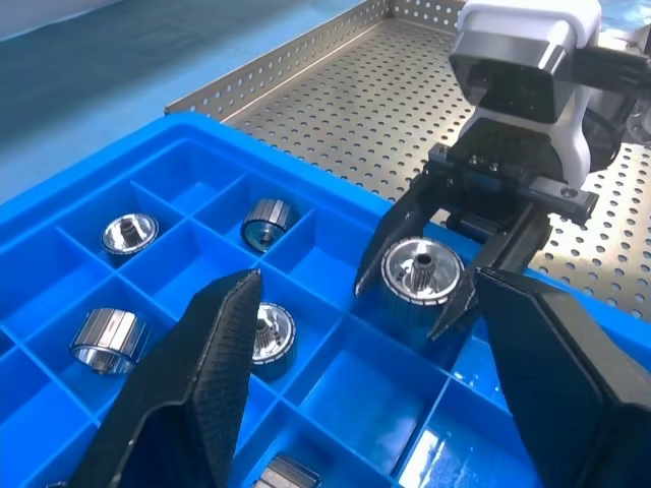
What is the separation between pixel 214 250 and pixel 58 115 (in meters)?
0.276

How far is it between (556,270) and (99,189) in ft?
1.002

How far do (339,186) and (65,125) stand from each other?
0.994 feet

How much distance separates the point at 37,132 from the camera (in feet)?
1.219

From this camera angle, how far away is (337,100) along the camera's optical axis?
1.379ft

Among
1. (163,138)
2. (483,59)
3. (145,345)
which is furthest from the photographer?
(163,138)

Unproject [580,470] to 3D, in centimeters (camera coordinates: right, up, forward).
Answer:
(4.1, -3.6, 6.4)

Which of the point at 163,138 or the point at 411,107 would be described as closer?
the point at 163,138

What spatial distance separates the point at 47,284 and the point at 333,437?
190mm

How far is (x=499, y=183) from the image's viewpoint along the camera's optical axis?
0.588 feet

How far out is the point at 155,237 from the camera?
250 millimetres

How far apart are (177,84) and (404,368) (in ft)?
1.275

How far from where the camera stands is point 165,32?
0.517 m

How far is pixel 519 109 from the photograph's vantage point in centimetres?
16.5

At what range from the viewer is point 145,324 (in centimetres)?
20.6

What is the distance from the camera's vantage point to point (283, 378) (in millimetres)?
212

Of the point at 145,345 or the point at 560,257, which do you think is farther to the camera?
the point at 560,257

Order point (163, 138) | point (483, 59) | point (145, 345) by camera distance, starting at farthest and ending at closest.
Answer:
1. point (163, 138)
2. point (145, 345)
3. point (483, 59)

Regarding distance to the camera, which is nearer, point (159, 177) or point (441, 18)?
point (159, 177)

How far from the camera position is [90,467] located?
0.175 feet

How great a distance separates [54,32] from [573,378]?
664 millimetres

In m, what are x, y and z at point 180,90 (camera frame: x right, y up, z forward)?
(-0.154, 0.168, 0.424)

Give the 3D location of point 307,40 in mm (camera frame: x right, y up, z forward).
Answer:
(-19, 235, 447)
